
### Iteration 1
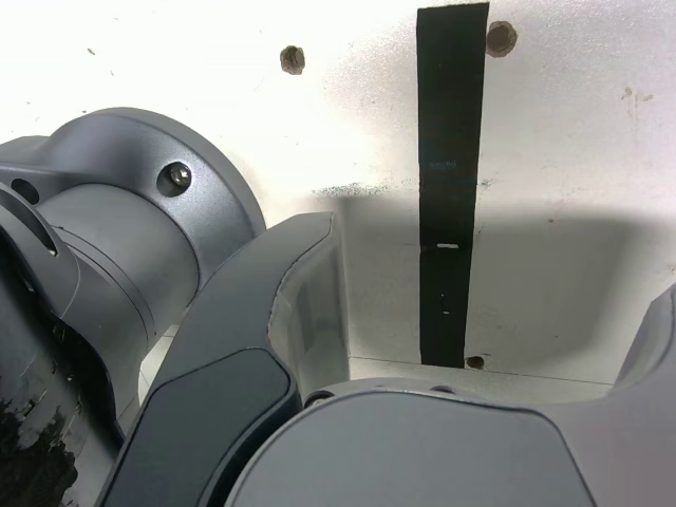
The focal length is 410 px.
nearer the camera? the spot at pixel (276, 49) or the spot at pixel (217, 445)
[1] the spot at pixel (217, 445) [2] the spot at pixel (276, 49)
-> 1
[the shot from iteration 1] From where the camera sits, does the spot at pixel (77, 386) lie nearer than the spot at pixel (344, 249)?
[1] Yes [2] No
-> 1

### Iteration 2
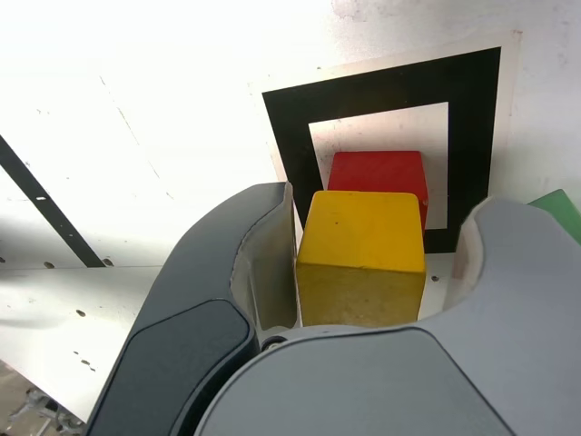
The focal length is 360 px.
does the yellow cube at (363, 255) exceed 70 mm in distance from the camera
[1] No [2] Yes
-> 2
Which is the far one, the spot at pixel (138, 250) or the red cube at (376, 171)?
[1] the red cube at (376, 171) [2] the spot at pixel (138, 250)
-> 2
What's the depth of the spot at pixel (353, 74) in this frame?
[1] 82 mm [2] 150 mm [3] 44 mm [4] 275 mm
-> 2
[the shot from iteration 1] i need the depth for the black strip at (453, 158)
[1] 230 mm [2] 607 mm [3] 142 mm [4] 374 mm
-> 3

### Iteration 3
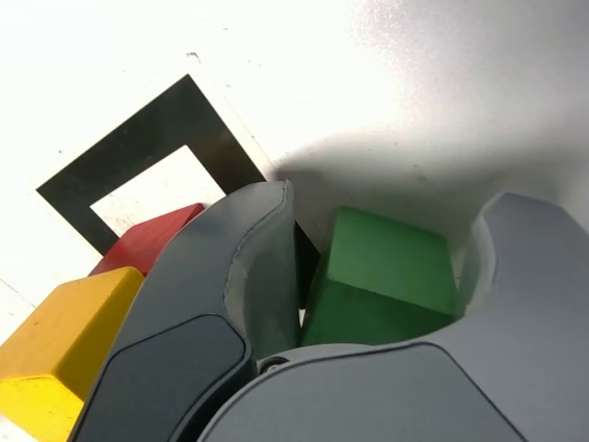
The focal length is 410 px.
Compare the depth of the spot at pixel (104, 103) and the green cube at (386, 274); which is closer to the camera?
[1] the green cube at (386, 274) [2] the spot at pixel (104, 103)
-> 1
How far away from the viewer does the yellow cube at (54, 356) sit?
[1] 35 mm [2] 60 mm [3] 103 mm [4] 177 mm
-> 3
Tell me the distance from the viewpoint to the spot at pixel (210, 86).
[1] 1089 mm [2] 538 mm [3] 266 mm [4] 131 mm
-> 4
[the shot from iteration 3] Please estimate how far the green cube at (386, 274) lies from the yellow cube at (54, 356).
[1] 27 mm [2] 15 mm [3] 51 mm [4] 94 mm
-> 4
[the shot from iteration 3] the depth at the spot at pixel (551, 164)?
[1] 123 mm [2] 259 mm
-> 1
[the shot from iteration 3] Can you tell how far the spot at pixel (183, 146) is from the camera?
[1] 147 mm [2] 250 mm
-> 1
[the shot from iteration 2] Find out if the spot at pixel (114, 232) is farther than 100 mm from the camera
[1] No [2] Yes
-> 2
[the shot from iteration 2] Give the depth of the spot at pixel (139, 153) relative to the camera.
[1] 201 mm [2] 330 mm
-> 1
